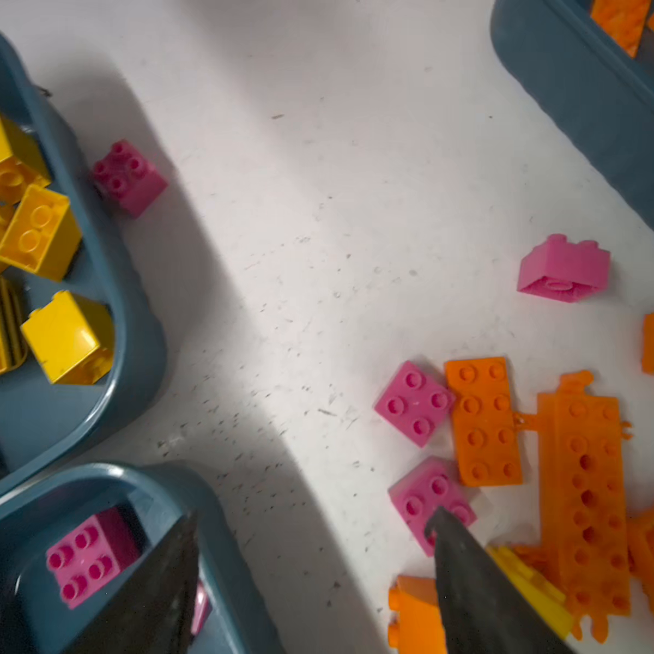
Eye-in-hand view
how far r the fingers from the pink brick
11.2 cm
